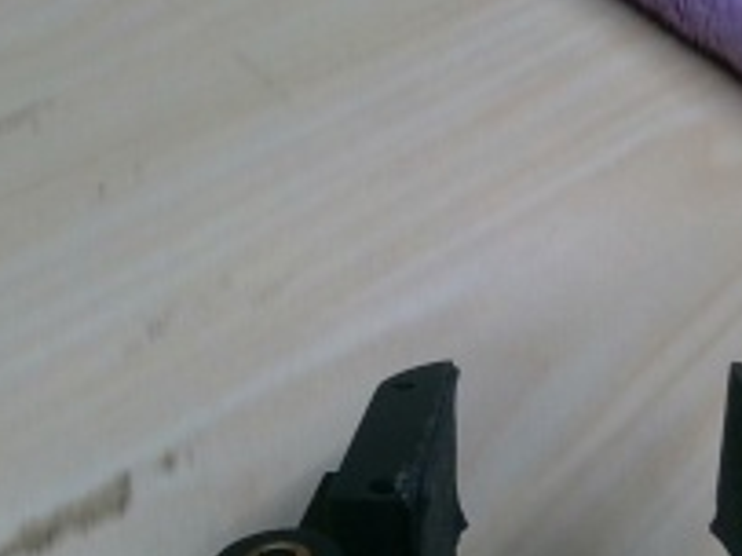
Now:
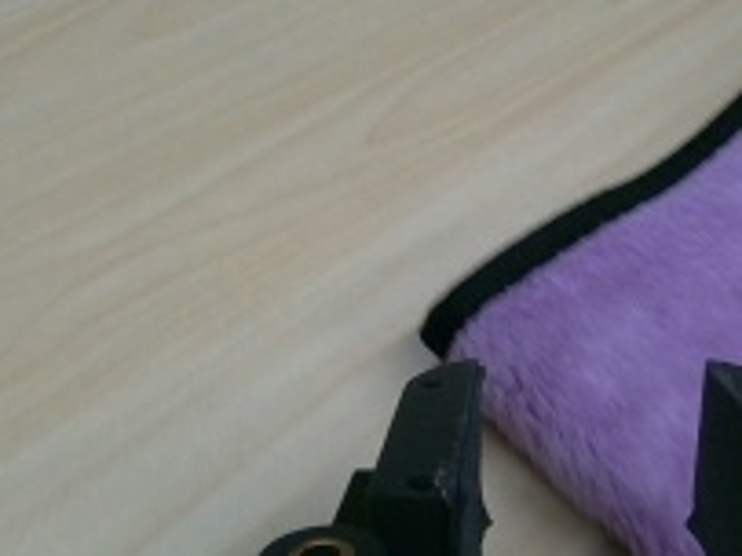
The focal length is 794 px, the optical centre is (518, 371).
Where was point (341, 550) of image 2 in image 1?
on the gripper
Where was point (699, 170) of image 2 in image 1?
out of view
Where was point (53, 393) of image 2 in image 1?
out of view
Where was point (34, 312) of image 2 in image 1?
out of view
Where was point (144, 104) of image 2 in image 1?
out of view
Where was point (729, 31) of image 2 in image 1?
out of view
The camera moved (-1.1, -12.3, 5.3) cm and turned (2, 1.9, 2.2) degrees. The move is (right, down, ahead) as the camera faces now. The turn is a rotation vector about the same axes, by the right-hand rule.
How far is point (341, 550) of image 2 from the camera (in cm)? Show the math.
Same point in image 1: it moves with the camera, so can't triangulate
Depth ≈ 7.1 cm
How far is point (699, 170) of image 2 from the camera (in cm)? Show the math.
Same point in image 1: out of view, so can't triangulate
Depth ≈ 19.4 cm
